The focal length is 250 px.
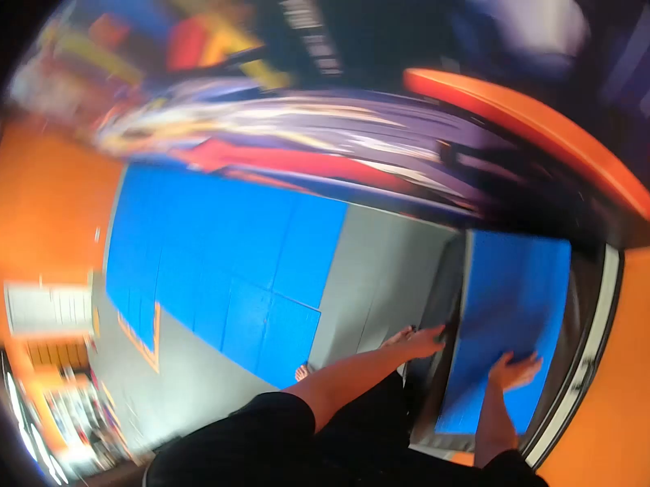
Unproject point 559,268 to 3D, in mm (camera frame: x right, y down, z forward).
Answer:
(655, 68, 466)

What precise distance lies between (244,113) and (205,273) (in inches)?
59.10

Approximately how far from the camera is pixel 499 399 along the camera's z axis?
1.394ft

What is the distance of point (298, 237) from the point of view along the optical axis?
4.798 feet

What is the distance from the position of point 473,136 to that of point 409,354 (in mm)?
454

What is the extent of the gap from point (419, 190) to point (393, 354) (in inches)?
22.55

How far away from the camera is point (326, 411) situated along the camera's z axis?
33.2cm

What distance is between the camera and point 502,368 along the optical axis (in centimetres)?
48.5

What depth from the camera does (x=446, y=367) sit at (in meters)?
0.592

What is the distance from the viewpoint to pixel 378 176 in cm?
95.8

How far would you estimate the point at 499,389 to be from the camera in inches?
17.67

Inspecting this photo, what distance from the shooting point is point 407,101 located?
347 mm

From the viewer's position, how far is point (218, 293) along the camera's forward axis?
1.691 m

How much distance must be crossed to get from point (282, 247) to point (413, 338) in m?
1.112

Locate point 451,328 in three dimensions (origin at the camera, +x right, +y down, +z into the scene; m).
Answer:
(0.346, 0.238, 0.597)

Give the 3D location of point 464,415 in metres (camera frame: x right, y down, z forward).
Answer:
(0.394, 0.514, 0.519)
